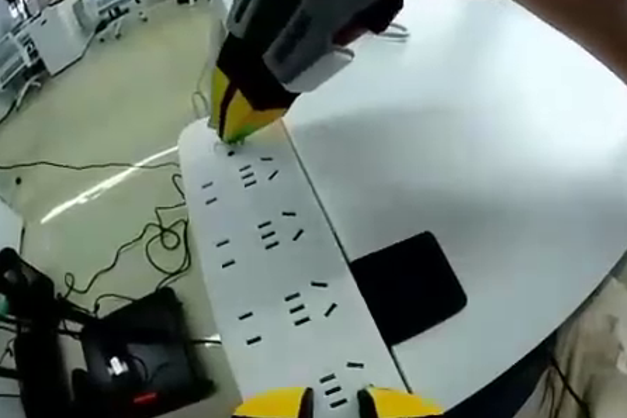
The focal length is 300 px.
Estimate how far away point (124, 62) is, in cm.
152.6
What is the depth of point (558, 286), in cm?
16.2
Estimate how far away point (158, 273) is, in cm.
91.2
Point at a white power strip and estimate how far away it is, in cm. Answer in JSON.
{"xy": [294, 321], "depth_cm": 13.6}
